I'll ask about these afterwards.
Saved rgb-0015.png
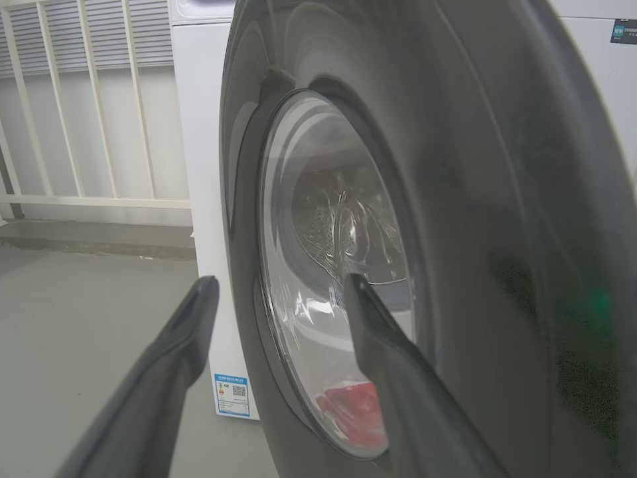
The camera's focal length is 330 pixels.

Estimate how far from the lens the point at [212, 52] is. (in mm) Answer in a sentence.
I'd estimate 398 millimetres.
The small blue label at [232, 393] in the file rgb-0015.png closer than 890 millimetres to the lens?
Yep.
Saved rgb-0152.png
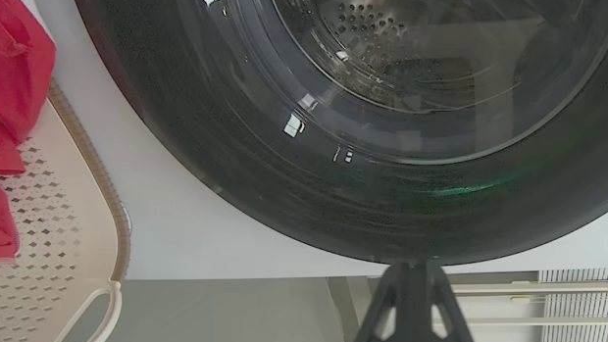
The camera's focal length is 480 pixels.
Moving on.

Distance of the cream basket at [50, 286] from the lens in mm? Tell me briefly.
Somewhere near 499 millimetres.
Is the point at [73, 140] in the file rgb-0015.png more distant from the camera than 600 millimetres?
Yep.
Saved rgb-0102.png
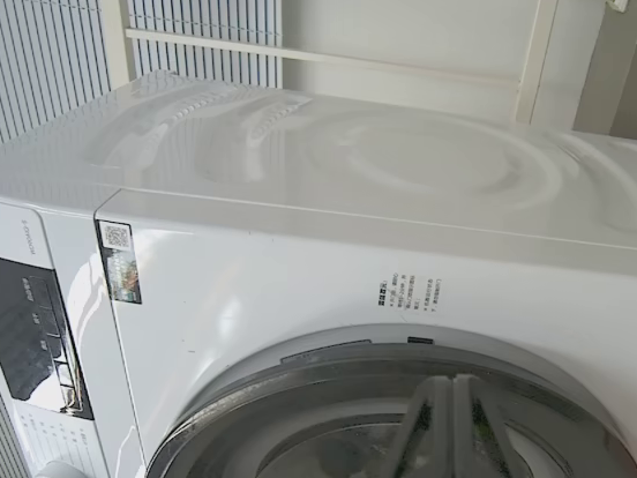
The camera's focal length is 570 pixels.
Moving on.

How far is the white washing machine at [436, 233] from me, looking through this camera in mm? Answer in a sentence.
Its depth is about 430 millimetres.
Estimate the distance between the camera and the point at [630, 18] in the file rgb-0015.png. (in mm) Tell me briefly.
Somewhere near 376 millimetres.
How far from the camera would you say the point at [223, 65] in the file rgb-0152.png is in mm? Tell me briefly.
Roughly 402 millimetres.
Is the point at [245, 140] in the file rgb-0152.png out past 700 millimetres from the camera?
Nope.
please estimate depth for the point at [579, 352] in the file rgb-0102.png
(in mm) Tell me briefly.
Looks like 421 millimetres.
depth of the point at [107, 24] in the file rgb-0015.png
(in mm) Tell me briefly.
Around 1040 millimetres.
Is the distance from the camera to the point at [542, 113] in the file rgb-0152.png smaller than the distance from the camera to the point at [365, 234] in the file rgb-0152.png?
Yep.
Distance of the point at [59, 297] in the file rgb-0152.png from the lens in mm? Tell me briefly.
Close to 489 millimetres.
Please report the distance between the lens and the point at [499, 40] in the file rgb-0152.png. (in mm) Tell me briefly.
Depth: 368 millimetres.
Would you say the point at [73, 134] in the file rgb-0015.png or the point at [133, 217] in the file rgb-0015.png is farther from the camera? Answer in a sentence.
The point at [133, 217] in the file rgb-0015.png is further.
